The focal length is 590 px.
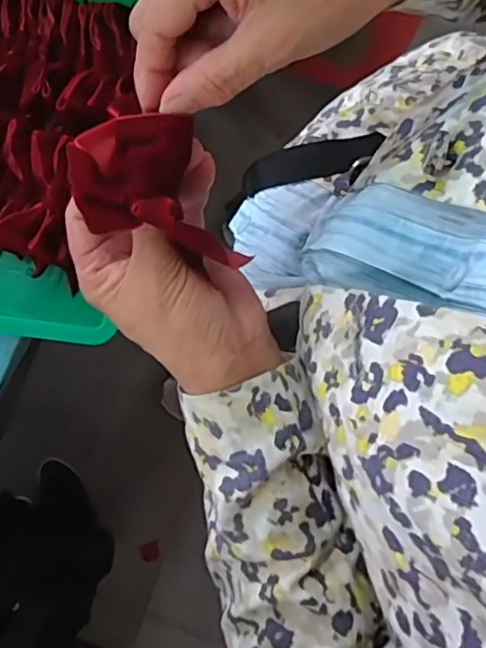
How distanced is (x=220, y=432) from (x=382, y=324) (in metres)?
0.093

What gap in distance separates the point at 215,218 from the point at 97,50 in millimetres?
208

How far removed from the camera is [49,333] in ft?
1.615

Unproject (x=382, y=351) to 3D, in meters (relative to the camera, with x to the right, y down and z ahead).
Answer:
(0.051, 0.007, 0.232)

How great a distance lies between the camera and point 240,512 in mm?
295

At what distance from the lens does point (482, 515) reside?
192 mm

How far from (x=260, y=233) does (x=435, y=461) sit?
20.4 centimetres

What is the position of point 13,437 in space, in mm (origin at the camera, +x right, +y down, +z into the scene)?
(-509, 238, 1317)

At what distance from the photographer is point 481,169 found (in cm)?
22.4

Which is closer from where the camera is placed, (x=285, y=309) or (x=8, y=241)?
(x=285, y=309)

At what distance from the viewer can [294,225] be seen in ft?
1.182

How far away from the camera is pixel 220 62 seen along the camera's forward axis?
0.721 feet

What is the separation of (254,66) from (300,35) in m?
0.021

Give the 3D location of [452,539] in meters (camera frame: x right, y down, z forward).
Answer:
(0.060, 0.060, 0.198)

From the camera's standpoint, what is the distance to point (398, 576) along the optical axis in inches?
9.19

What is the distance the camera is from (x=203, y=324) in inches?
10.51

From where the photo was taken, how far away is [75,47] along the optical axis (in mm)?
536

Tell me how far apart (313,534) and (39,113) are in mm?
469

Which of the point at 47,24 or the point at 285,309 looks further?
the point at 47,24

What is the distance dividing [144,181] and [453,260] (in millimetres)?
132
